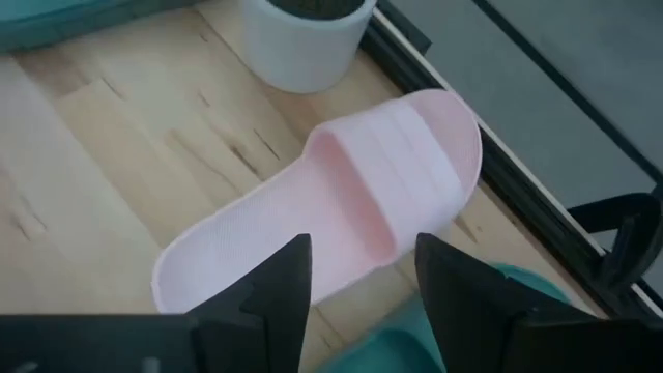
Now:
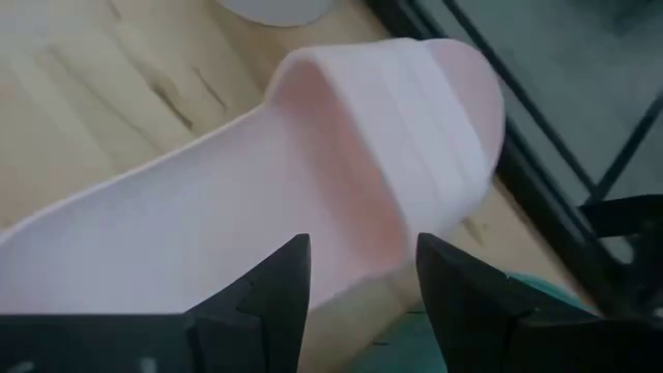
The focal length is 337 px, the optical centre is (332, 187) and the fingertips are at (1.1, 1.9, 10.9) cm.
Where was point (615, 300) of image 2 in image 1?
[597, 283]
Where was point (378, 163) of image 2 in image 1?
[373, 195]
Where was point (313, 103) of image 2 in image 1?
[331, 157]
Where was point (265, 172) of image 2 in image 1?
[305, 202]
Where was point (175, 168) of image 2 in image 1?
[250, 202]
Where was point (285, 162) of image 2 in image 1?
[318, 195]
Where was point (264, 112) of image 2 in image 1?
[302, 163]
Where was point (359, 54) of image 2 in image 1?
[360, 121]
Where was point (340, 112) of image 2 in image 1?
[348, 163]
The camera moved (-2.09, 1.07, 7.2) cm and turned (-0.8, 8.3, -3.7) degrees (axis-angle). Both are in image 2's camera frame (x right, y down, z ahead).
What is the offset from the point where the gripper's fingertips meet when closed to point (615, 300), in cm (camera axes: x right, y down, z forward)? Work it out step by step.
Match in image 1: (597, 283)
Lens distortion: small
With the camera's turn undone = (597, 283) rotated by (0.8, -8.3, 3.7) degrees = (519, 283)
Disparity in x = 519 − 615 = -96 px
Pixels from centre = 519 − 332 = 187 px
Depth = (focal length × move right − pixels from centre × move ahead) ÷ disparity = (337 × (-2.09) − 187 × 7.2) ÷ (-96) = (-704.33 − 1346.4) ÷ (-96) = -2050.73 ÷ (-96) = 21.4 cm
Right of the camera ≈ 18.2 cm
Down from the camera ≈ 7.3 cm
From the fingertips = (right, down, depth) − fingertips = (18.2, 7.3, 21.4) − (1.1, 1.9, 10.9) = (17.1, 5.4, 10.5) cm
Would closing now pinch that exact spot? no
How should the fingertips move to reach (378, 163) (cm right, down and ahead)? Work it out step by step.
Match in image 1: (373, 195)
Lens distortion: small
With the camera's turn undone = (373, 195) rotated by (0.8, -8.3, 3.7) degrees = (324, 191)
Disparity in x = 324 − 378 = -54 px
Pixels from centre = 324 − 332 = -8 px
Depth = (focal length × move right − pixels from centre × move ahead) ÷ disparity = (337 × (-2.09) − (-8) × 7.2) ÷ (-54) = (-704.33 − (-57.6)) ÷ (-54) = -646.73 ÷ (-54) = 12.0 cm
Right of the camera = (x − centre x) × depth ÷ focal length = (378 − 332) × 12.0 ÷ 337 = 1.6 cm
Down from the camera = (y − centre y) × depth ÷ focal length = (163 − 187) × 12.0 ÷ 337 = -0.9 cm
From the fingertips = (right, down, depth) − fingertips = (1.6, -0.9, 12.0) − (1.1, 1.9, 10.9) = (0.5, -2.8, 1.1) cm
Would closing now pinch that exact spot? no
